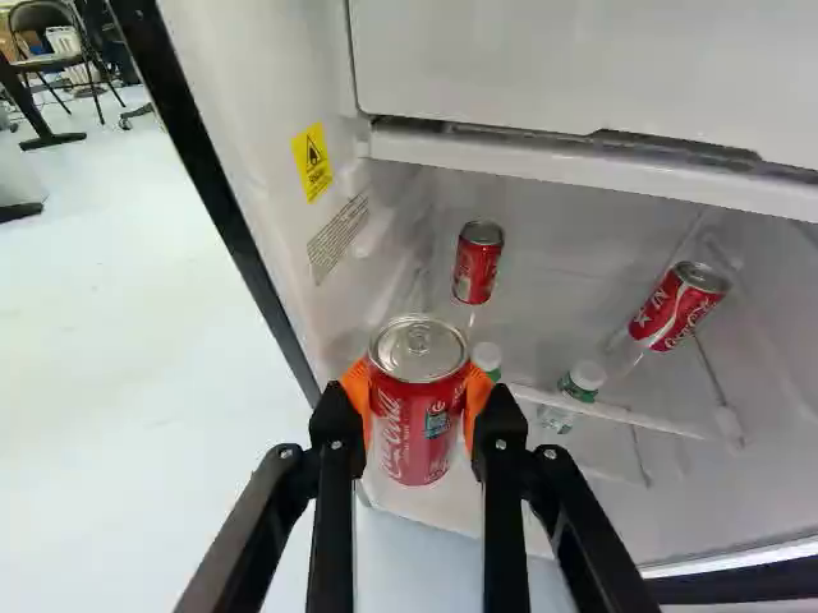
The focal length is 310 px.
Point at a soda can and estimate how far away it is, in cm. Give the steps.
Location: (692, 287)
Edges: (649, 346), (708, 267)
Apparent size = sqrt((708 - 649)**2 + (346 - 267)**2) = 99 px
Real size ~ 10.8 cm
Depth = focal length * real size / apparent size = 310 * 10.8 / 99 = 33.8 cm
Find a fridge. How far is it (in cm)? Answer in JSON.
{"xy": [703, 165], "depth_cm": 15.6}
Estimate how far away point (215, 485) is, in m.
0.62
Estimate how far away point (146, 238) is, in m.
1.18
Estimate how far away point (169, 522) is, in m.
0.57
